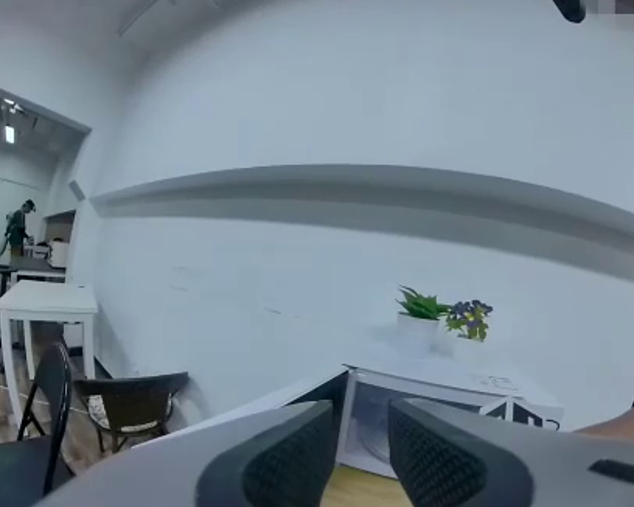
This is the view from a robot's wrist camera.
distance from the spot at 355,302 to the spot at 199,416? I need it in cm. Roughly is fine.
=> That's roughly 106 centimeters.
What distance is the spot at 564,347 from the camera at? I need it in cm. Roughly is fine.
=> Approximately 45 centimeters.
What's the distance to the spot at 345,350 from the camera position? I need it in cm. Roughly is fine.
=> That's 75 centimeters.
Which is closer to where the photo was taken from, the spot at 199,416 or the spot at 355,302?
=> The spot at 355,302 is closer to the camera.
